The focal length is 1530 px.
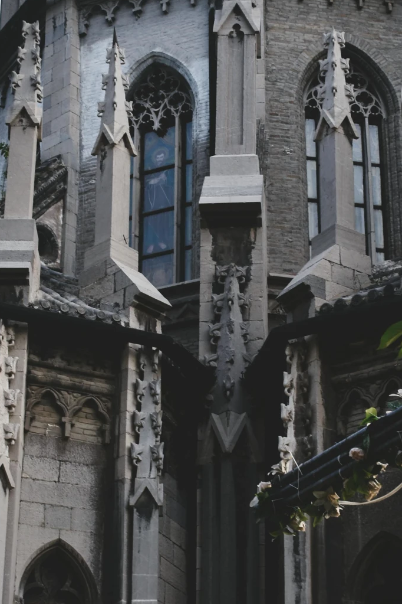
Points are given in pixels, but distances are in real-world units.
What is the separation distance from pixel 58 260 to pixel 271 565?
7623 millimetres

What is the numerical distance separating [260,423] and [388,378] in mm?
2141

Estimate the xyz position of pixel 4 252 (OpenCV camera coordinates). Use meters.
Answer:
(-2.49, -0.62, 19.36)

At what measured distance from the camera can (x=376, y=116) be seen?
1035 inches

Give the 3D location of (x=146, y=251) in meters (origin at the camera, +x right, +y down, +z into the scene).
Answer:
(-0.90, -0.83, 25.17)

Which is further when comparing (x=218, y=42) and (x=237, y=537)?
(x=218, y=42)

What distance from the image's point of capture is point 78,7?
27403mm

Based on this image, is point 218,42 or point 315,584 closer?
point 315,584

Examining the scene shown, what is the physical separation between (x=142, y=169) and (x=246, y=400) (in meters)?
6.82

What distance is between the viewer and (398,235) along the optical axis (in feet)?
81.7

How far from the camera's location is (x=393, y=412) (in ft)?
30.0

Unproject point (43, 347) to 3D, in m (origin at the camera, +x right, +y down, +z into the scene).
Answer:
(-1.96, 0.56, 18.98)

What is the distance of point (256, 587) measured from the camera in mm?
19159

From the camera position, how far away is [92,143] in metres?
26.0

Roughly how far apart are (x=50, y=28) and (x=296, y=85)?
4.74 meters

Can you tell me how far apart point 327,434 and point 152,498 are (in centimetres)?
230

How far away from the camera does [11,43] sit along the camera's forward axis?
28704 millimetres

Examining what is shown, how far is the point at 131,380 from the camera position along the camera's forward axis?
18.9m

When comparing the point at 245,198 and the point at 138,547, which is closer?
the point at 138,547

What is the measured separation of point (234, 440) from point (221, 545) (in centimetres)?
140

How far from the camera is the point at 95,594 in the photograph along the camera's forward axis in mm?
18098
